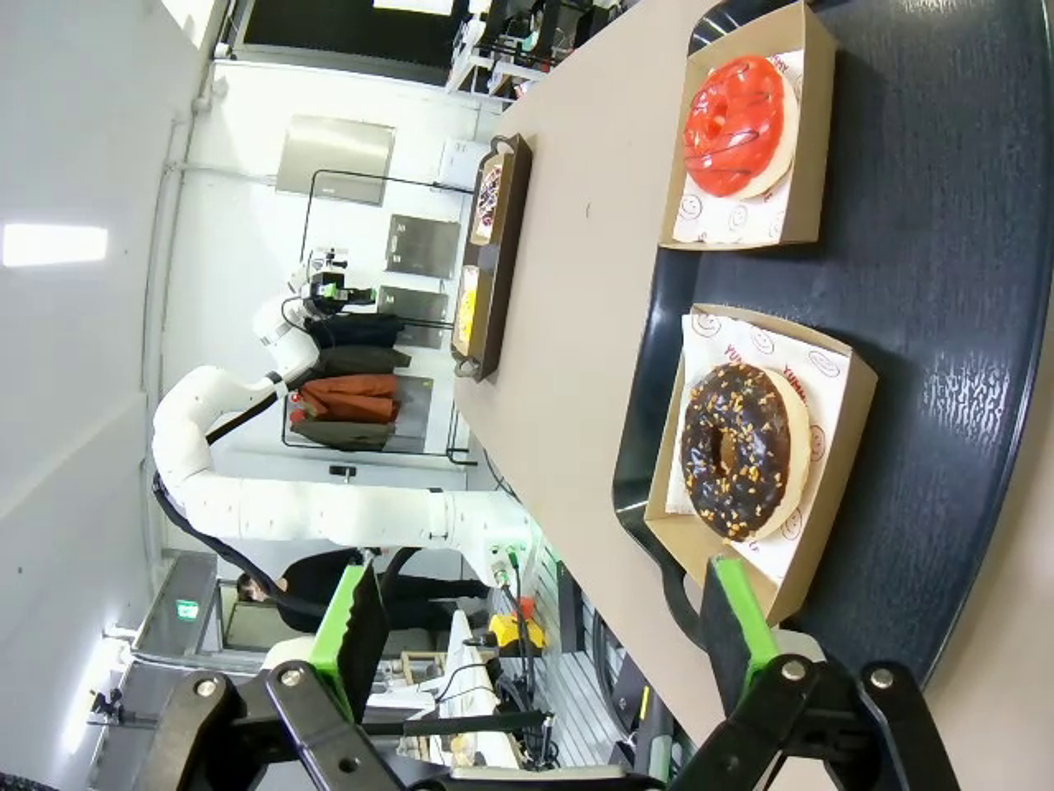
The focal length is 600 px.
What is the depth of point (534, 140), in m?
0.83
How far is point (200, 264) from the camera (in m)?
3.59
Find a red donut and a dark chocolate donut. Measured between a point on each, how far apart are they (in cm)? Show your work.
Red donut: pixel (740, 121), depth ≈ 30.3 cm
Dark chocolate donut: pixel (745, 450), depth ≈ 28.4 cm
Offset in the image plane ≈ 18.8 cm
Depth offset = 30.3 − 28.4 = 1.9 cm
Straight-line distance = √(offset in the image plane² + depth offset²) = √(18.8² + 1.9²) = 18.9 cm
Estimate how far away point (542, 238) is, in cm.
75.6
